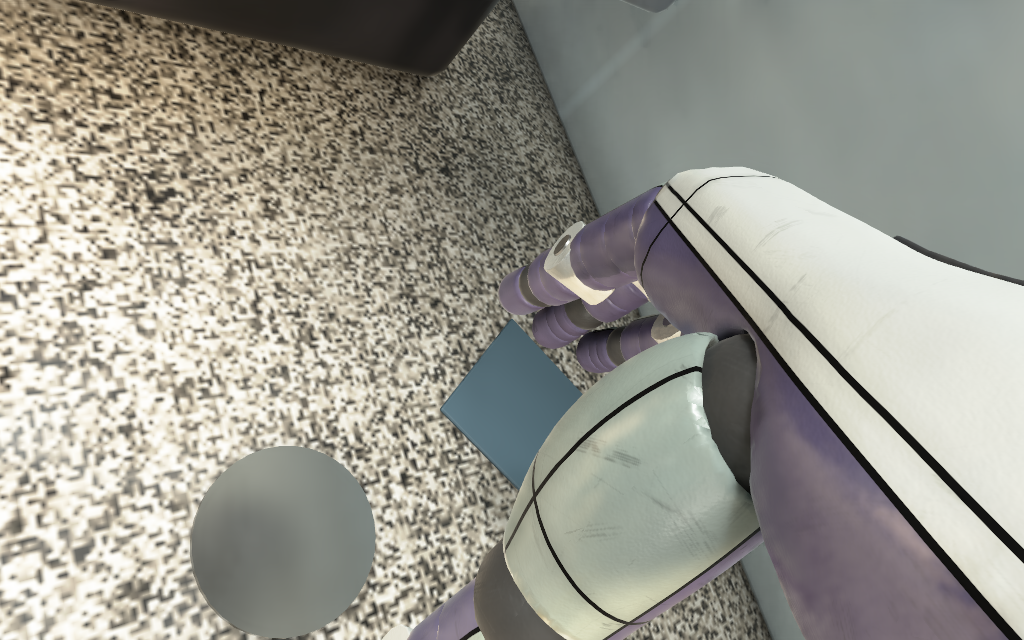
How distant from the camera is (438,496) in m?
0.34

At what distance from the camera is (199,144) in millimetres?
343

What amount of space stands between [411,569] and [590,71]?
401mm

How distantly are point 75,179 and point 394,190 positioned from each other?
170 mm

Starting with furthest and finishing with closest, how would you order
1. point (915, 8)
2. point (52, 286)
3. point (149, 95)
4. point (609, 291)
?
point (915, 8) > point (149, 95) > point (52, 286) > point (609, 291)

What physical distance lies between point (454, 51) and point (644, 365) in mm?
408

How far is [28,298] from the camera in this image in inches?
10.47

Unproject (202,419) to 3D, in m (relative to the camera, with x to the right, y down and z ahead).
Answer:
(-0.134, 0.043, 0.287)

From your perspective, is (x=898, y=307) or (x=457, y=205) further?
(x=457, y=205)

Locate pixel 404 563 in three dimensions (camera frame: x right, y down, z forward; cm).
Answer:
(-5.1, 11.6, 31.6)

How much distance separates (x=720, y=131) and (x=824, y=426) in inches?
16.85

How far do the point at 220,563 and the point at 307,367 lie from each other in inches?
3.86

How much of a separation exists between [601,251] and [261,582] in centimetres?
21.3

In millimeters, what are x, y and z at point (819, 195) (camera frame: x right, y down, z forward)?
(189, -77, 407)

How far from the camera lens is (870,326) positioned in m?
0.07

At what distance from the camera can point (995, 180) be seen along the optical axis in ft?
1.12

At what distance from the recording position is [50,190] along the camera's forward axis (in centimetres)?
28.8

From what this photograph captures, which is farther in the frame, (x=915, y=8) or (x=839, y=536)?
(x=915, y=8)

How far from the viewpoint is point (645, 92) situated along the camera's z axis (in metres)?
0.49

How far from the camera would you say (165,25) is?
1.182ft

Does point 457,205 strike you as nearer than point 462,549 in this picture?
No

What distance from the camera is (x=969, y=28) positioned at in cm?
34.5

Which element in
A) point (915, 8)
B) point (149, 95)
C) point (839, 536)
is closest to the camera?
point (839, 536)
